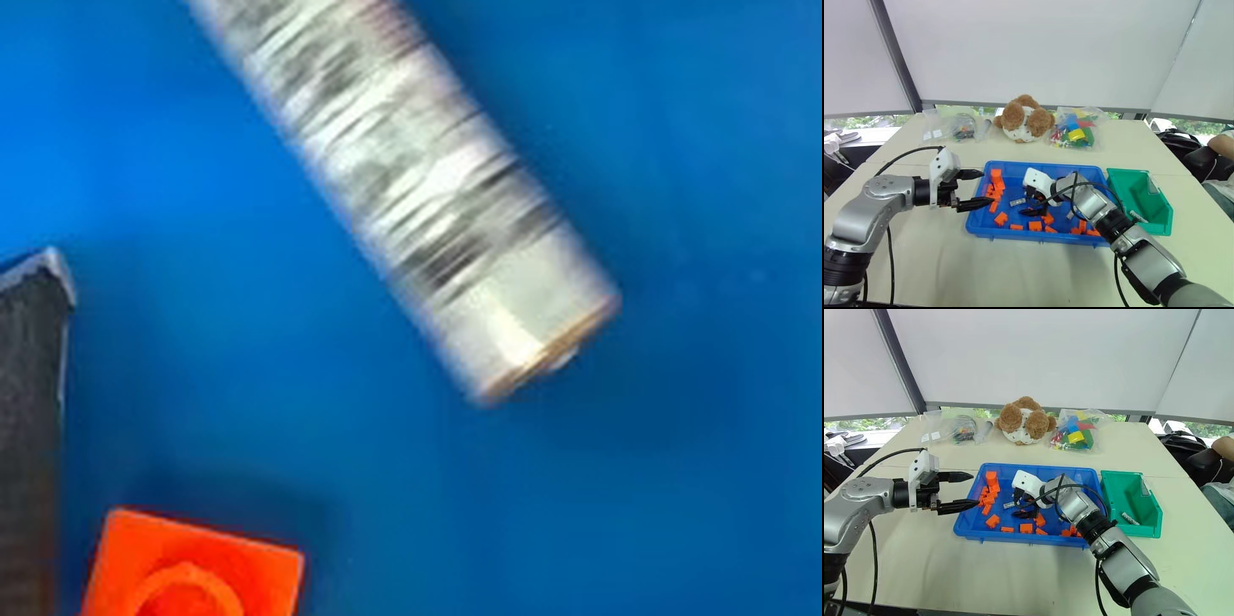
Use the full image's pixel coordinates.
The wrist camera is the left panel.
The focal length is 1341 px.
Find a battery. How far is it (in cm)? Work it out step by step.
Position in the image: (387, 134)
Endpoints: (317, 185), (458, 81)
Span in the image = √((458 − 317)² + (185 − 81)²) = 175 px
True span ≈ 1.5 cm
Distance from the camera = focal length × true span / span in the image = 1341 × 1.5 / 175 = 11.5 cm
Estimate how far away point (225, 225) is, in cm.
12.4
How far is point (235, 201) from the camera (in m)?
0.124
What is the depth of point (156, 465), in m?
0.117
